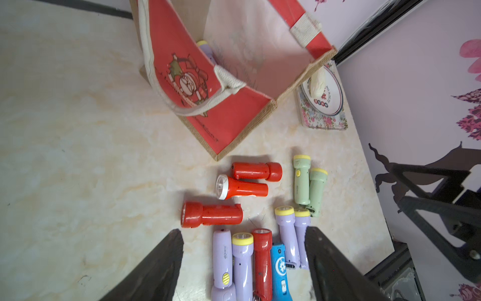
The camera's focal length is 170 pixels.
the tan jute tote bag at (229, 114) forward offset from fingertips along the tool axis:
19 centimetres
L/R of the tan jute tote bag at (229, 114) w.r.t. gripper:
left
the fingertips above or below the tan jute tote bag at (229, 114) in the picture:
below
